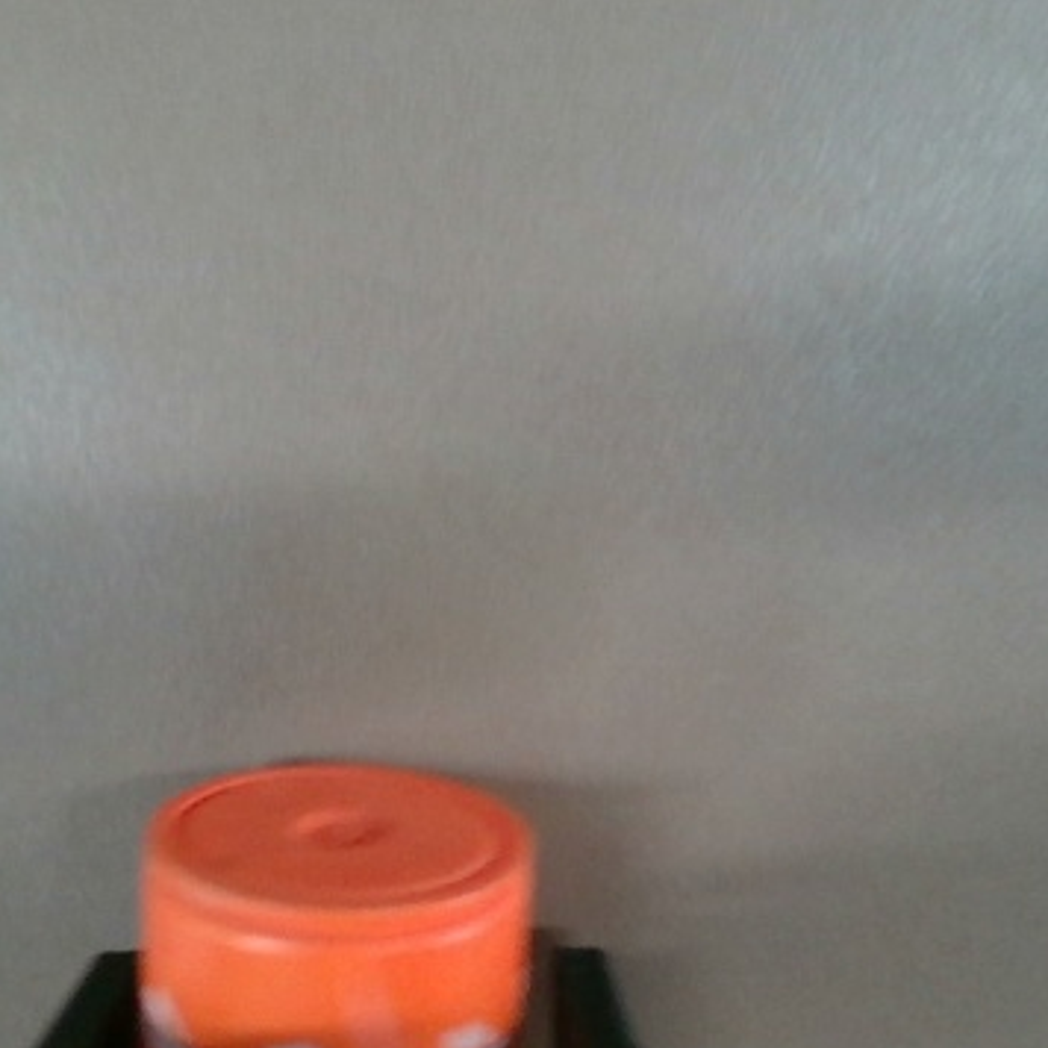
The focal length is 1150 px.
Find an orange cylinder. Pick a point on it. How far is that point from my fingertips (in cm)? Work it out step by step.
Where the fingertips would meet: at (352, 1006), depth: about 16.4 cm
Orange cylinder: at (334, 908), depth: about 11.9 cm
Forward = object depth - fingertip depth = 11.9 - 16.4 = -4.5 cm
Right of the fingertips: about 0.1 cm
Down from the fingertips: about -2.7 cm
Total distance = sqrt(forward^2 + right^2 + down^2) = sqrt((-4.5)^2 + 0.1^2 + (-2.7)^2) = 5.2 cm
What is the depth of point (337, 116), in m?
0.141
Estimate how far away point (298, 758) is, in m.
0.154
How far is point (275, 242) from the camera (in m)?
0.144
